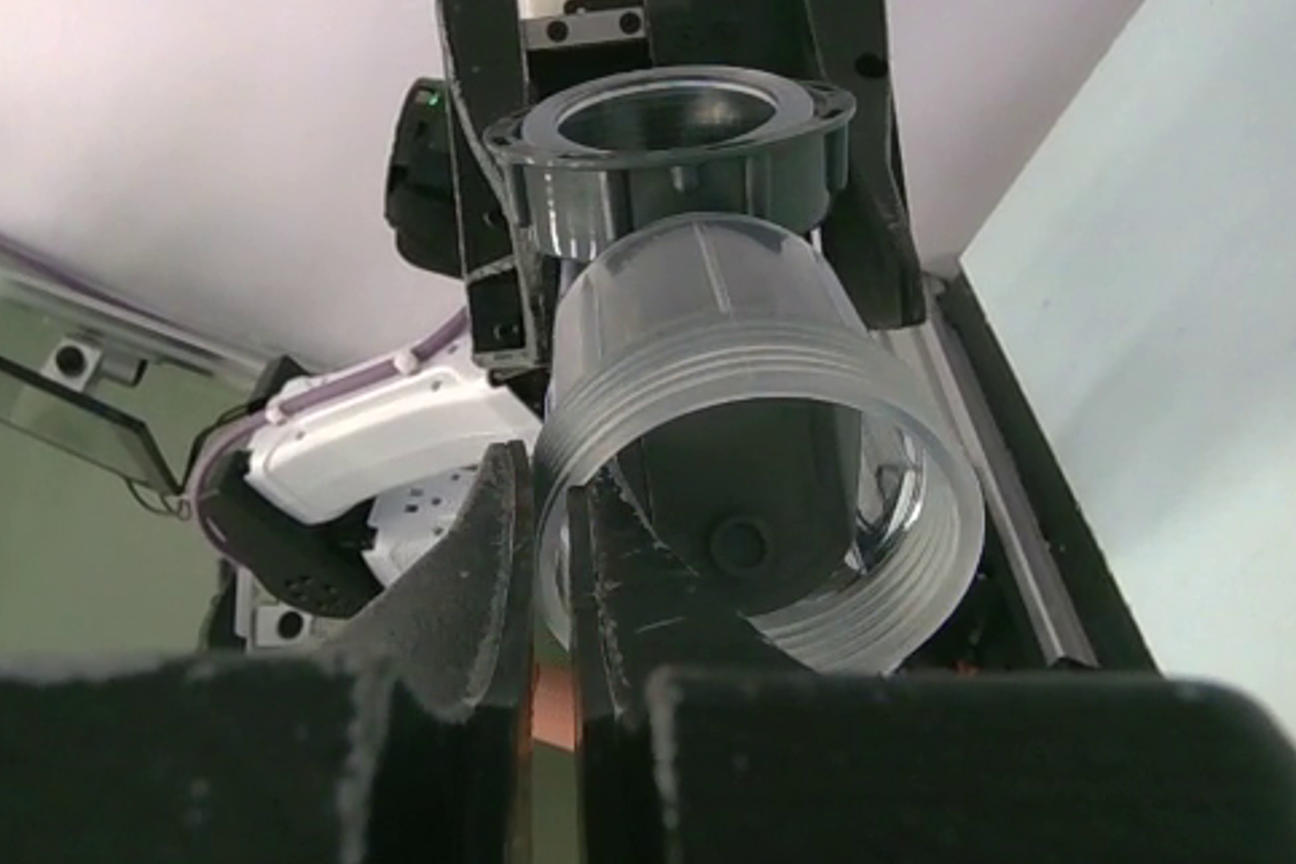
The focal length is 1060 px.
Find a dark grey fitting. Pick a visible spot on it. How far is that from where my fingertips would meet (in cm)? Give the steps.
Where the fingertips would meet: at (551, 454), depth ≈ 14.9 cm
Dark grey fitting: at (682, 111), depth ≈ 21.7 cm
Forward = object depth − fingertip depth = 21.7 − 14.9 = 6.8 cm
Right of the fingertips ≈ 2.6 cm
Down from the fingertips ≈ -6.2 cm
Distance = √(forward² + right² + down²) = √(6.8² + 2.6² + (-6.2)²) = 9.6 cm
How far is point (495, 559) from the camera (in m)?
0.100
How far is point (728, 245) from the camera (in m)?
0.170
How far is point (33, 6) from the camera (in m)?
0.732
